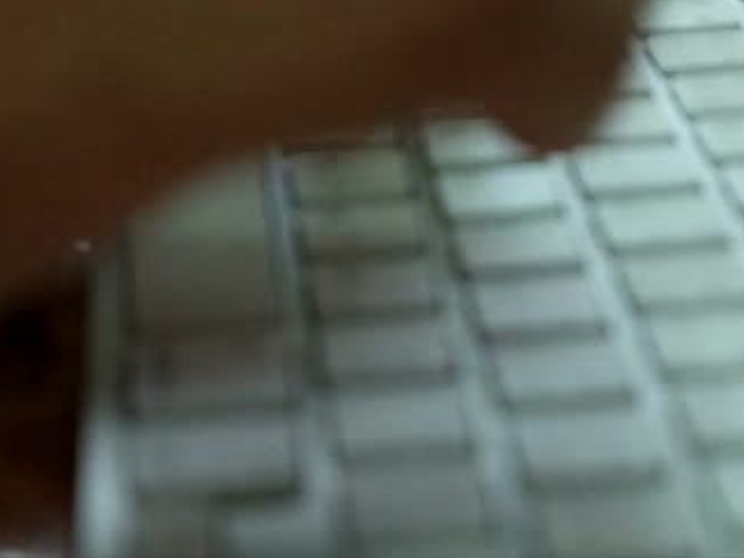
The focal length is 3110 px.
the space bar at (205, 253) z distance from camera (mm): 341
